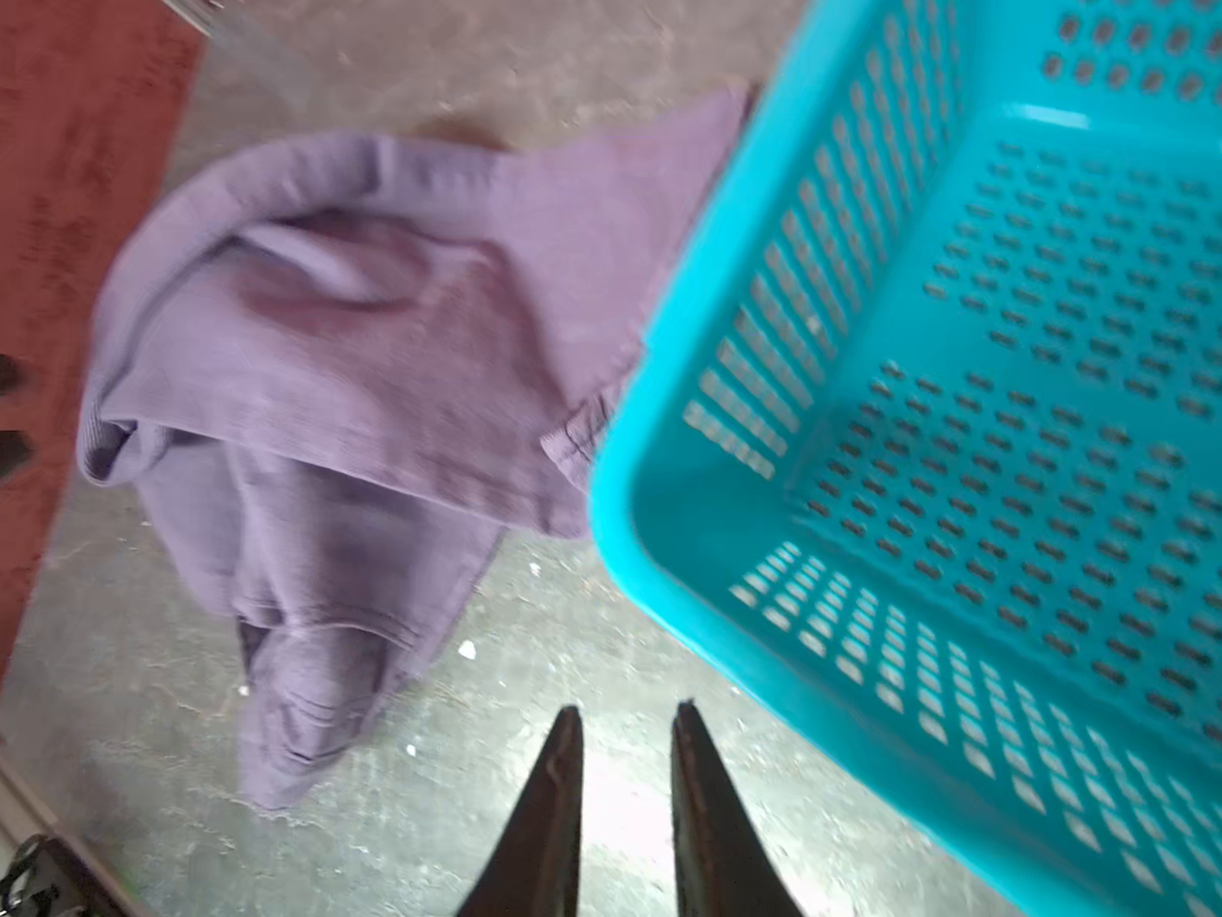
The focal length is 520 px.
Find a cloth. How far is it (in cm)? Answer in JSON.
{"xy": [376, 307], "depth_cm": 27.6}
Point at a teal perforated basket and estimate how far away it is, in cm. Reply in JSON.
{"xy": [976, 488], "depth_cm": 20.7}
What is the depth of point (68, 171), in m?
0.515
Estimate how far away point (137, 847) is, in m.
0.377
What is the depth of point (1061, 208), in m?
0.211
